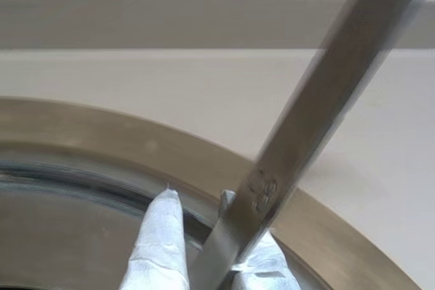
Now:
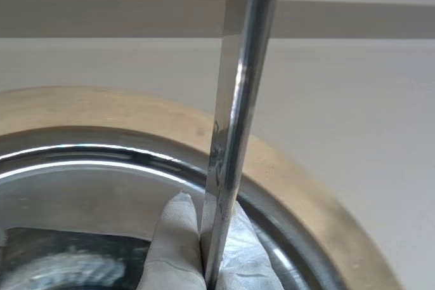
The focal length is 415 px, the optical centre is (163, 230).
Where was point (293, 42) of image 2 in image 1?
[277, 49]
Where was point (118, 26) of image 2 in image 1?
[52, 34]
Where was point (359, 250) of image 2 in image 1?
out of view
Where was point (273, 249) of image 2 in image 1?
out of view
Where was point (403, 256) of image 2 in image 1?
out of view
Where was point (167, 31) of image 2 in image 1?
[115, 38]
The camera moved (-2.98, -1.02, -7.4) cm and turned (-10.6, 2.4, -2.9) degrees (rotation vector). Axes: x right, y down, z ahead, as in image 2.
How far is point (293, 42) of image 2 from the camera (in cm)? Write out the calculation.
Match in image 1: (277, 49)
Lens distortion: small
With the camera's turn undone = (277, 49) rotated by (10.6, -2.4, 2.9) degrees = (281, -42)
Disparity in y = -42 - 42 = -84 px
Pixels from centre = -42 - 230 = -272 px
Depth = (focal length · move down - pixels from centre · move ahead) / disparity = (415 · (-1.02) - (-272) · (-7.4)) / (-84) = (-423.3 - 2012.8) / (-84) = -2436.1 / (-84) = 29.0 cm
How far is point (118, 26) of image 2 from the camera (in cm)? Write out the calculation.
Match in image 1: (52, 34)
Lens distortion: small
With the camera's turn undone = (52, 34) rotated by (10.6, -2.4, 2.9) degrees = (32, -80)
Disparity in y = -80 - 26 = -106 px
Pixels from centre = -80 - 230 = -310 px
Depth = (focal length · move down - pixels from centre · move ahead) / disparity = (415 · (-1.02) - (-310) · (-7.4)) / (-106) = (-423.3 - 2294) / (-106) = -2717.3 / (-106) = 25.6 cm
